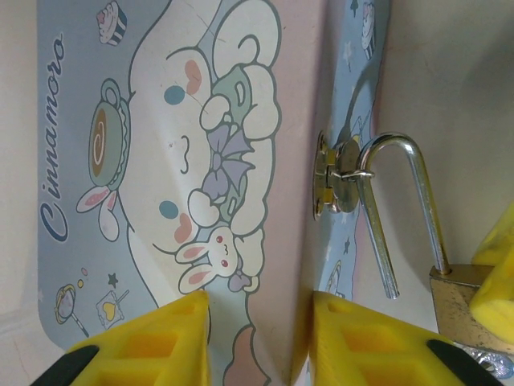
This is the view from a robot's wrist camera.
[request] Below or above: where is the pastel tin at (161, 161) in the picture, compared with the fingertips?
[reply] Above.
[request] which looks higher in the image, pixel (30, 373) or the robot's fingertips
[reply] The robot's fingertips.
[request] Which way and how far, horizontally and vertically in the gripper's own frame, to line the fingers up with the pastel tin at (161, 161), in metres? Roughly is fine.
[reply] Left: 0.03 m / up: 0.04 m.
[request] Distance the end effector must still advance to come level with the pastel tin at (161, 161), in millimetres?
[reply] 19 mm.
